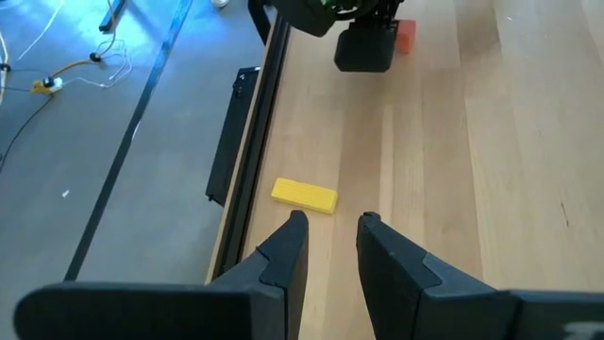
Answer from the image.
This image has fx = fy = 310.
> Operator question: is the yellow block on the right of the gripper?
Nope
> With 39 centimetres more along my pointing direction, would I still be short of the yellow block?
Nope
